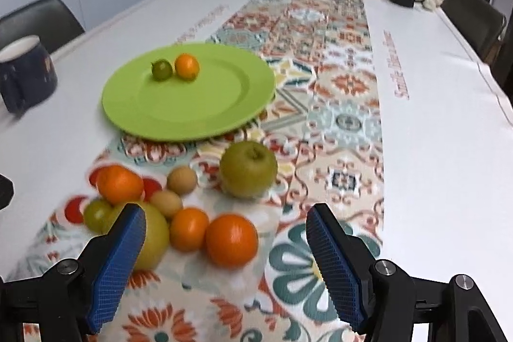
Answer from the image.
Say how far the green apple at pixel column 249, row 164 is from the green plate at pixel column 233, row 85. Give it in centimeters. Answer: 17.3cm
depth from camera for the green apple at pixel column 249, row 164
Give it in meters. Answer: 0.231m
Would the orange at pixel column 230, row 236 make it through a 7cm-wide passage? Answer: Yes
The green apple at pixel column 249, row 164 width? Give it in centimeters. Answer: 4.7cm
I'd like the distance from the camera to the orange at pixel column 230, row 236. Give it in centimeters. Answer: 19.1cm
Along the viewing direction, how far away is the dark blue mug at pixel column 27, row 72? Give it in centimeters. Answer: 34.7cm
